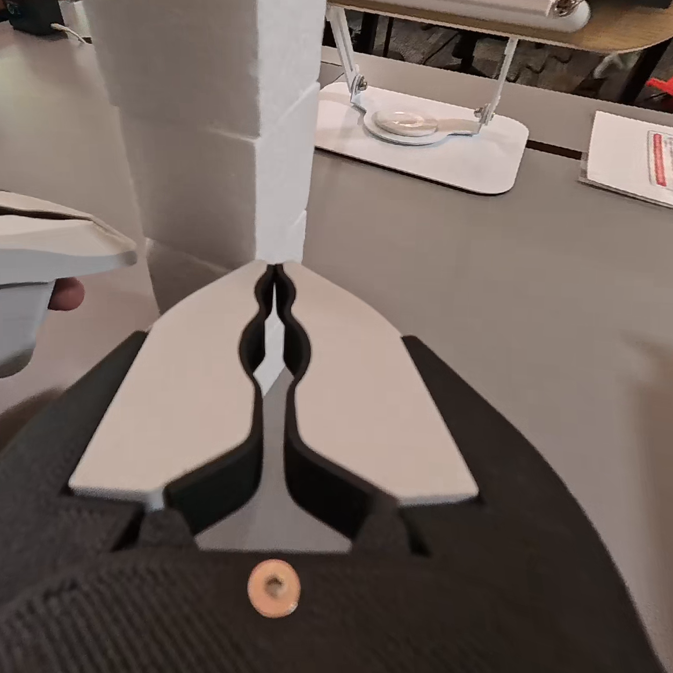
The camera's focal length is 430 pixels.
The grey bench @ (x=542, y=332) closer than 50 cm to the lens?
yep

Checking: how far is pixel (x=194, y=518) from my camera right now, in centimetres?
~7.1 cm

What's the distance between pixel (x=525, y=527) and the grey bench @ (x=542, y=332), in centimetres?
~23.8 cm

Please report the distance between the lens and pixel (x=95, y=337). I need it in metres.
~0.234 m

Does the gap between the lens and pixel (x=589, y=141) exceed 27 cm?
yep

